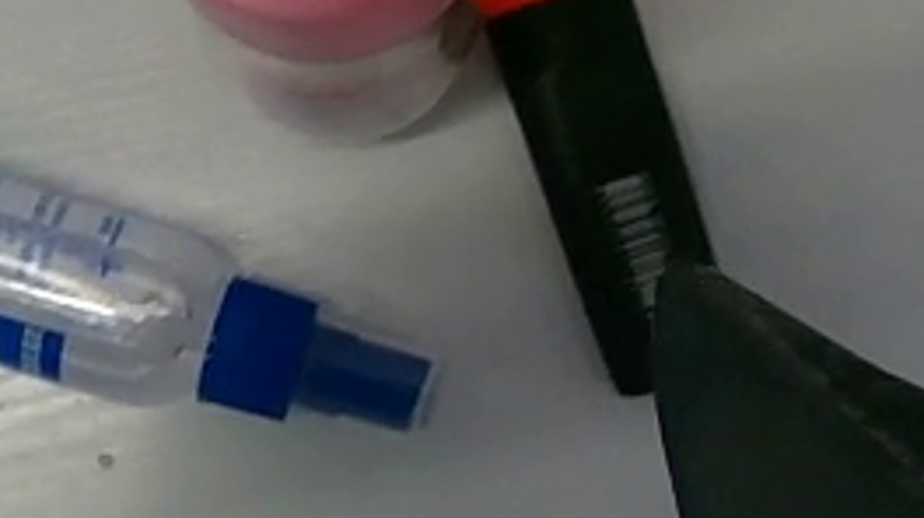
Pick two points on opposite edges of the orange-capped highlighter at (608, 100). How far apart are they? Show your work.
Real size: about 2.5 cm
Edges: (524, 131), (656, 84)
Size in pixels = sqrt((656 - 524)^2 + (131 - 84)^2) = 140 px
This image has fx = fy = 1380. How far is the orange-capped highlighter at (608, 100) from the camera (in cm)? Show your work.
Depth = focal length * real size / size in pixels = 1380 * 2.5 / 140 = 24.6 cm
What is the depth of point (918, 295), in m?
0.254
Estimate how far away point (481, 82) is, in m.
0.261
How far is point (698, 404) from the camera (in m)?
0.130
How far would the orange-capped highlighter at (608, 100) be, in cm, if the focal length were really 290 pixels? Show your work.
Depth = focal length * real size / size in pixels = 290 * 2.5 / 140 = 5.2 cm
